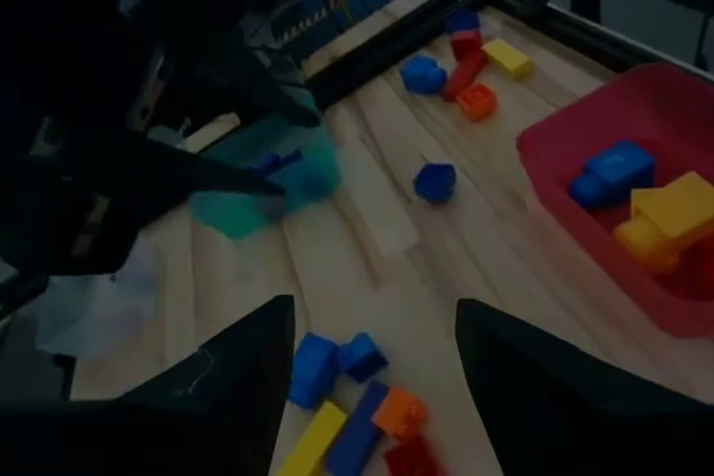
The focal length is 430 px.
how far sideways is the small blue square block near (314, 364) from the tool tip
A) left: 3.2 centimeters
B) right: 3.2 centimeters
A)
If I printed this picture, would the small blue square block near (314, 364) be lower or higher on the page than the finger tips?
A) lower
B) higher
A)
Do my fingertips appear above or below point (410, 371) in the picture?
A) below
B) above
B)
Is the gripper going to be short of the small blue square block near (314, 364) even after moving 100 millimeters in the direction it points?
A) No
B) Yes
B)
